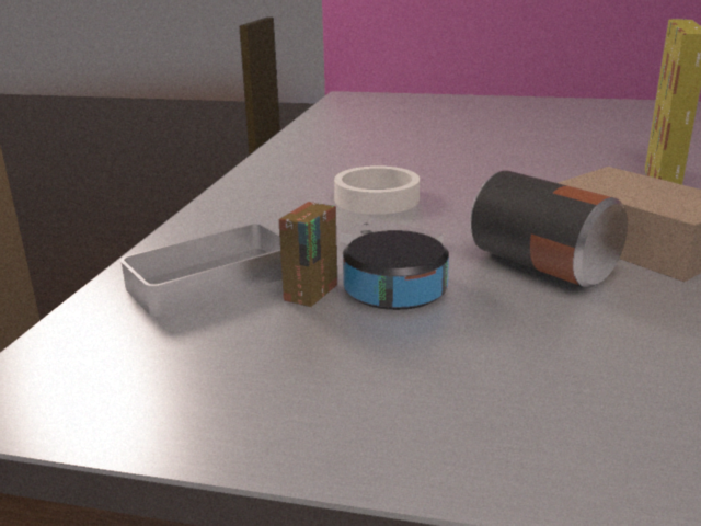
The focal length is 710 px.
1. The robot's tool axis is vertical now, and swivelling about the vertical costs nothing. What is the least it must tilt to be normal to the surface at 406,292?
90°
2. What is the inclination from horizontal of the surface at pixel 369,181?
90°
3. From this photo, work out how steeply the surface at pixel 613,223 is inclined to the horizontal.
90°
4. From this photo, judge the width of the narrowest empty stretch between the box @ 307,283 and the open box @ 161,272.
1.8 cm
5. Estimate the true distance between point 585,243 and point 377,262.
15.8 cm
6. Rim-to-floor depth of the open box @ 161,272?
2.4 cm
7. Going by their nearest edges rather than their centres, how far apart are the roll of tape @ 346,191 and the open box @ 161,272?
12.8 cm
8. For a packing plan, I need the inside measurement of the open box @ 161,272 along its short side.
6.5 cm
